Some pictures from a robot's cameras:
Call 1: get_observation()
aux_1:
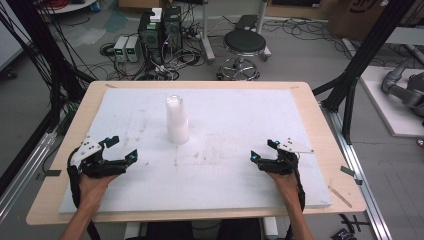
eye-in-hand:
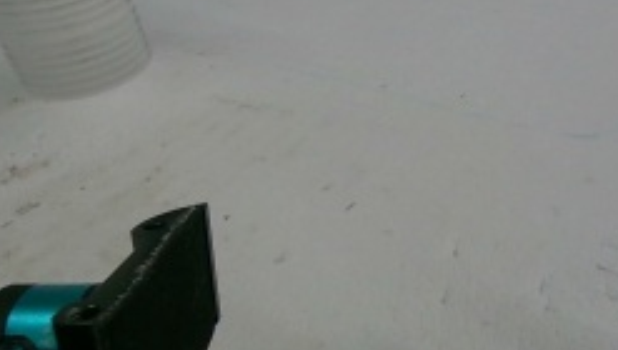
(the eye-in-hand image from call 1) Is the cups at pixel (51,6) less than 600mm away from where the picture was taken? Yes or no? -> Yes
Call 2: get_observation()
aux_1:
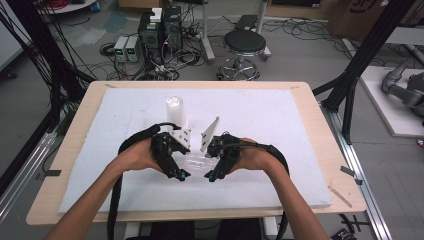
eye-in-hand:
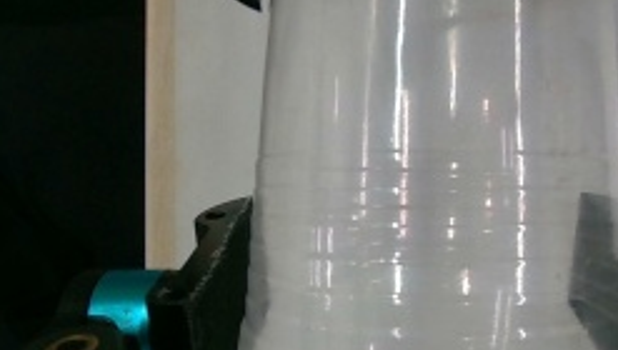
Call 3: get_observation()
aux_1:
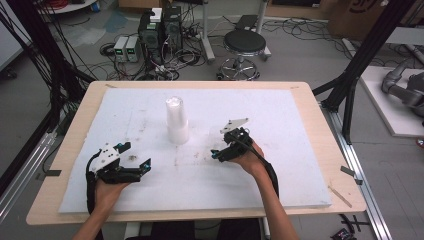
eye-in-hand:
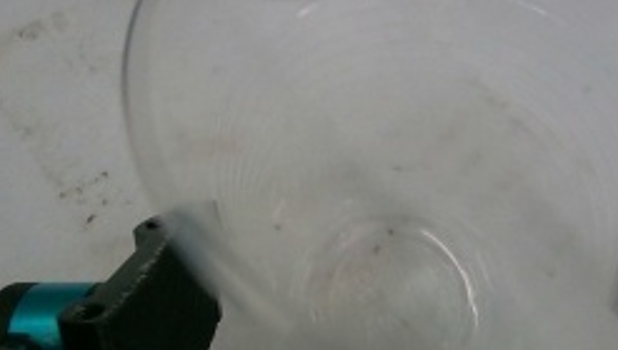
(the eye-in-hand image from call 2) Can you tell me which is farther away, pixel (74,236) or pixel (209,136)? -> Pixel (74,236)
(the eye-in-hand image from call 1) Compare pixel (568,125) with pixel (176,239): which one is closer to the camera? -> Pixel (176,239)
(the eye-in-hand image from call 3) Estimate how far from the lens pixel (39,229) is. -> About 150mm
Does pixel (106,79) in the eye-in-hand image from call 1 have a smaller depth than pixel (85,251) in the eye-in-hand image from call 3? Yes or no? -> No
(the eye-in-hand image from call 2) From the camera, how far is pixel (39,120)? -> About 350mm
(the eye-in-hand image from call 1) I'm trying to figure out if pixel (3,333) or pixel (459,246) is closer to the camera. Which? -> Pixel (3,333)
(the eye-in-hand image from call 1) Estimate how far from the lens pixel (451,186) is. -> About 194mm
